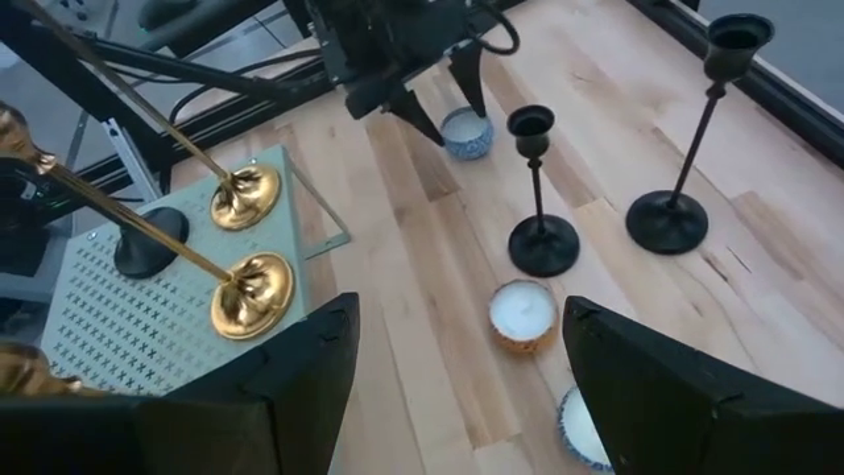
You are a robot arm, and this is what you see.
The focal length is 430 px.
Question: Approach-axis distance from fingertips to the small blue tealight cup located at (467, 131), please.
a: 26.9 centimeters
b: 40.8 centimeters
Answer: b

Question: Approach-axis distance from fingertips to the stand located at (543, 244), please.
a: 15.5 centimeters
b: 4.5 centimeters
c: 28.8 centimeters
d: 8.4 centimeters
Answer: c

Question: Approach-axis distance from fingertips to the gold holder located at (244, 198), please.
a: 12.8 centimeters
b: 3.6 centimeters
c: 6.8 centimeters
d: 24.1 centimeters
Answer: d

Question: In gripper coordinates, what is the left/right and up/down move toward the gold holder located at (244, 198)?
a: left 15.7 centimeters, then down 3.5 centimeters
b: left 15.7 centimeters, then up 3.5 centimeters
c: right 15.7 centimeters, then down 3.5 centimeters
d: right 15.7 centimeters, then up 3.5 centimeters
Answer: a

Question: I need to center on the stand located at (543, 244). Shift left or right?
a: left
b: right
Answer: b

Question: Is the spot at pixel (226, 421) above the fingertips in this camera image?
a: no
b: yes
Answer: a

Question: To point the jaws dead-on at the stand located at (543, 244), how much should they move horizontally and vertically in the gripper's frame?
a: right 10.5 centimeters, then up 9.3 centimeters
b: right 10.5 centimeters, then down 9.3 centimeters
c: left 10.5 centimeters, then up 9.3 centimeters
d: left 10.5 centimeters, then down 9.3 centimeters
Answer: b

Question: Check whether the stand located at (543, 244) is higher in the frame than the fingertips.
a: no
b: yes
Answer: b

